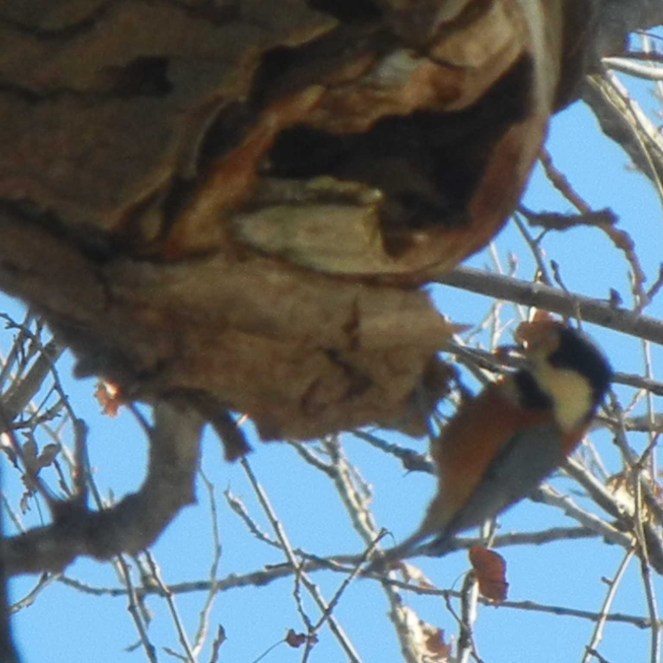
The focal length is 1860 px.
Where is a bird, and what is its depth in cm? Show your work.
Position in the image: (512, 434)
Opposite edges: (372, 572), (590, 340)
Span in the image = √((590 - 372)² + (572 - 340)²) = 318 px
Physical span ≈ 13.8 cm
Depth = focal length · physical span / span in the image = 1860 · 13.8 / 318 = 80.7 cm
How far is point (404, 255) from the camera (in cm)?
60.4
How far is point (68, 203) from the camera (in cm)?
56.1
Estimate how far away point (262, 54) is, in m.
0.556
